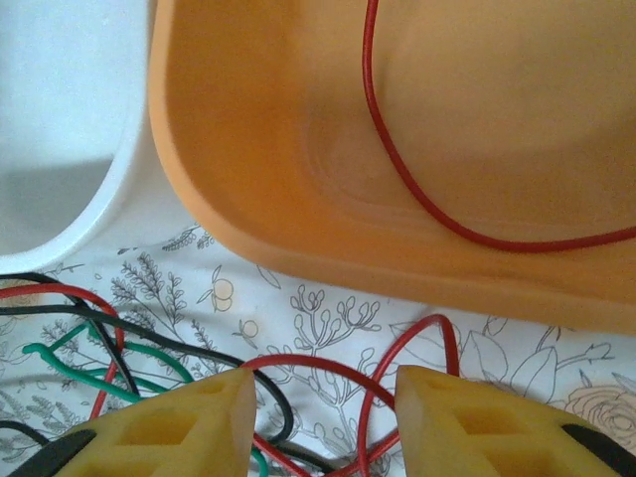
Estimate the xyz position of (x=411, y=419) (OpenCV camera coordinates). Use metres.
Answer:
(0.019, 0.037, 0.079)

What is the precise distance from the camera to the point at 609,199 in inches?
4.71

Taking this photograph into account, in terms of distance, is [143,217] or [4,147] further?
[4,147]

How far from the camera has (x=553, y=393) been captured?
4.90 inches

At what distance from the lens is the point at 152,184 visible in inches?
4.45

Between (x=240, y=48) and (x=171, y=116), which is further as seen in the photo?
(x=240, y=48)

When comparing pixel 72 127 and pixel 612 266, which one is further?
pixel 72 127

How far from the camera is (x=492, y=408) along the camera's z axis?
0.071m

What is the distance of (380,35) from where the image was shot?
0.144 m

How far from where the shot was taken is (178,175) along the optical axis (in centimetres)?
9.4

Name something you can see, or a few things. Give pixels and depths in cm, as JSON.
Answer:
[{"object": "orange bin", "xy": [298, 199], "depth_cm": 14.0}]

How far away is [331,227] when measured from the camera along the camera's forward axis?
0.441 feet

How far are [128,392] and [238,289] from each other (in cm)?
6.8

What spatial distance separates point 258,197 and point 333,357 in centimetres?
7.0

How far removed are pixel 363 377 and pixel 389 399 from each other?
1.1 cm

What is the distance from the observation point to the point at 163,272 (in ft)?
0.567

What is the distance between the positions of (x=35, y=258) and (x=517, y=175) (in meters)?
0.150

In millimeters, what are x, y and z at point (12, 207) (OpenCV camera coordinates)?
(-159, -16, 198)
